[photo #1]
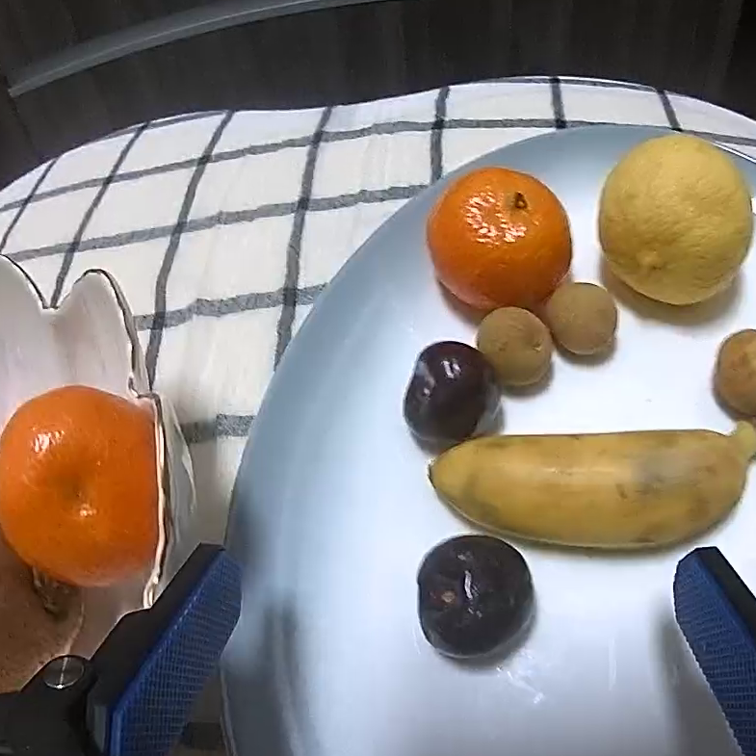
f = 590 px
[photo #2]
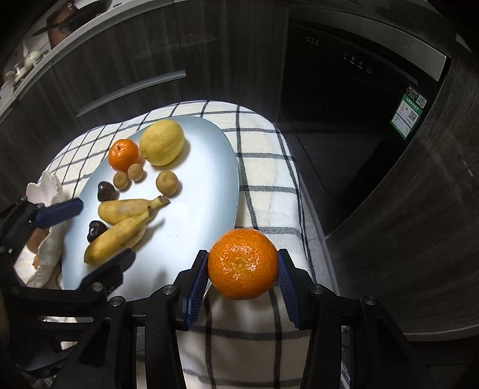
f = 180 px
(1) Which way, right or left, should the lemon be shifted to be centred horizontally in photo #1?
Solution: left
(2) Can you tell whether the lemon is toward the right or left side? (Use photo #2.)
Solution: left
